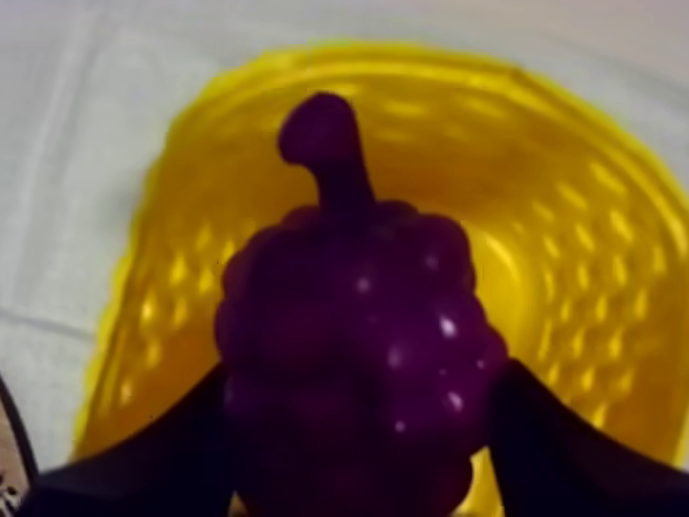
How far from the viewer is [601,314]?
19.9 centimetres

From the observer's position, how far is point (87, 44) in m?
0.251

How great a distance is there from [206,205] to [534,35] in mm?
207

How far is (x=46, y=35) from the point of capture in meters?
0.250

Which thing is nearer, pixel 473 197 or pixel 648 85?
pixel 473 197

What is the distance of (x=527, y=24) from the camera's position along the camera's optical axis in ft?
0.868

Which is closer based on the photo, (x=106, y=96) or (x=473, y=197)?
(x=473, y=197)

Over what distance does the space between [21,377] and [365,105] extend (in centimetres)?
20.7

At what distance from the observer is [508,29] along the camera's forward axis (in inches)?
10.38

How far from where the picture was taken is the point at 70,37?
0.251 meters

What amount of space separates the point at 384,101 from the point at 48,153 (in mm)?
181

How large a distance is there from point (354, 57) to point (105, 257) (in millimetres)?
156

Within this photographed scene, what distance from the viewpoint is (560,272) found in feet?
0.739

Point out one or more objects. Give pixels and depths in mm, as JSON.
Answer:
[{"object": "yellow basket", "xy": [597, 275], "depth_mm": 202}]

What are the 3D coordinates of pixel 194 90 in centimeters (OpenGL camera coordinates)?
(-7.6, 8.3, -25.0)

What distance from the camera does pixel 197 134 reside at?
143 mm

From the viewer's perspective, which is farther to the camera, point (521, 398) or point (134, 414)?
point (134, 414)

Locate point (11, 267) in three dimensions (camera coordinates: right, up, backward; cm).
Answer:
(-16.9, -0.4, -23.3)
